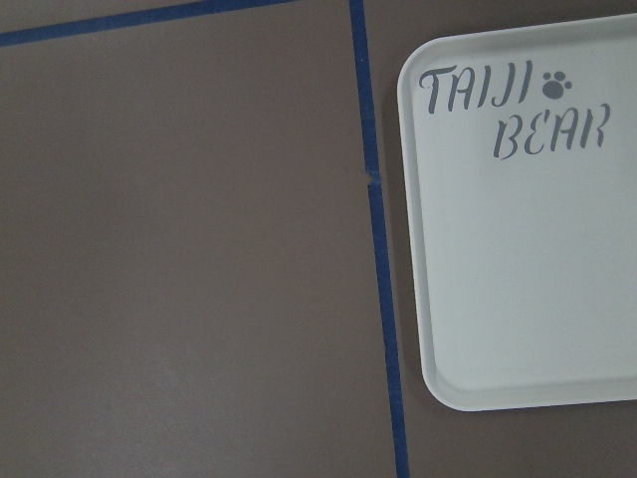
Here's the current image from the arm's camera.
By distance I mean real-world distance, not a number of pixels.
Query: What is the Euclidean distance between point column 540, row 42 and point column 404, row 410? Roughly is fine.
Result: approx. 28 cm
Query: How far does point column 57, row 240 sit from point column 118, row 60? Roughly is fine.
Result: approx. 15 cm
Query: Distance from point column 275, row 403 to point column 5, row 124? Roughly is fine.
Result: approx. 30 cm
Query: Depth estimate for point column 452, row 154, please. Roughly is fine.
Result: approx. 33 cm
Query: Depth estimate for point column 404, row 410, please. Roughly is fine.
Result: approx. 36 cm
